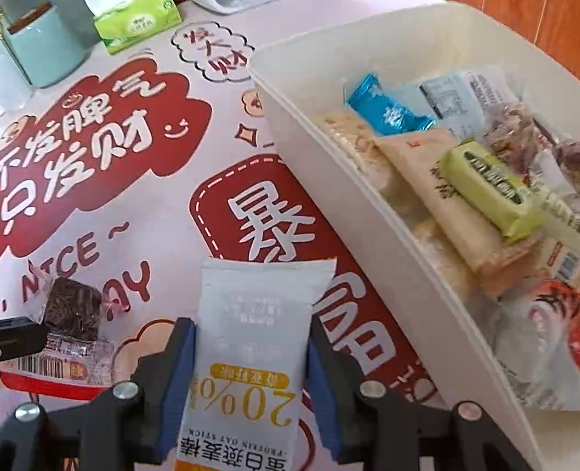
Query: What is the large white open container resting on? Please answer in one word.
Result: Tablecloth
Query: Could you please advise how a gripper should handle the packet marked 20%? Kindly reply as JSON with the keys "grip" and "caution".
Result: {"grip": "close the fingers gently on both side edges", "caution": "avoid squeezing hard, as the wrapper could tear or the contents could be crushed"}
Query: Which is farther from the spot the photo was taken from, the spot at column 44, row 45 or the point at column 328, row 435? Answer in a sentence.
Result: Out of the spot at column 44, row 45 and the point at column 328, row 435, the one further from the camera is the spot at column 44, row 45.
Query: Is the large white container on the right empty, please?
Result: No, it holds several packages.
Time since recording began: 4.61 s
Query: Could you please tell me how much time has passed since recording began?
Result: 4.61 s have passed since recording began.
